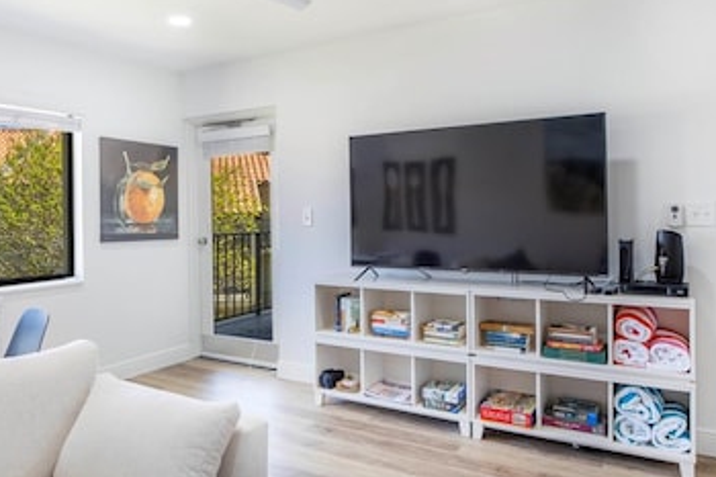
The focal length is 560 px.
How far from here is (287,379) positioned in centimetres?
431

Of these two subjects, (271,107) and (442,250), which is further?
(271,107)

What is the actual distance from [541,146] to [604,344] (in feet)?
3.63

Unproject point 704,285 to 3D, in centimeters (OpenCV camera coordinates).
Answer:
(176, 24, 316)

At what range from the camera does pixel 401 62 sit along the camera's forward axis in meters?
3.85

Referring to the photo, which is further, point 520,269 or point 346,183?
point 346,183

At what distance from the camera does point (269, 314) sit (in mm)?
4929

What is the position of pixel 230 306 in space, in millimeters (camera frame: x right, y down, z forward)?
(-1196, 615, 4986)

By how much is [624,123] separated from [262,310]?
3126 mm

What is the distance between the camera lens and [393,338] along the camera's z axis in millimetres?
3557

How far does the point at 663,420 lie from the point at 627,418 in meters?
0.15

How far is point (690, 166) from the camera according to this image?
3.17m

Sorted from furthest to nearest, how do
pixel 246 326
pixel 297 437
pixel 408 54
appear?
pixel 246 326 → pixel 408 54 → pixel 297 437

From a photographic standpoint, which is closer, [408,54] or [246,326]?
[408,54]

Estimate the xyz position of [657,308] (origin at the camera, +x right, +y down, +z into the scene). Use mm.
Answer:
(1477, 347, 3048)

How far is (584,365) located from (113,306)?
10.6 ft

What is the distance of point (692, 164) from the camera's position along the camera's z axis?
3.17 meters

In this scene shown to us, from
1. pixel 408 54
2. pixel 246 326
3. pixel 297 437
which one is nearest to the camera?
pixel 297 437

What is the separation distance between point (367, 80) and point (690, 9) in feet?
6.08

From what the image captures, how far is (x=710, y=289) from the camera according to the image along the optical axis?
3.15m

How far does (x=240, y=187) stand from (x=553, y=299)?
277 centimetres

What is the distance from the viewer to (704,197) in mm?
3148

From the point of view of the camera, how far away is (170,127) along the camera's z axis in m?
4.63
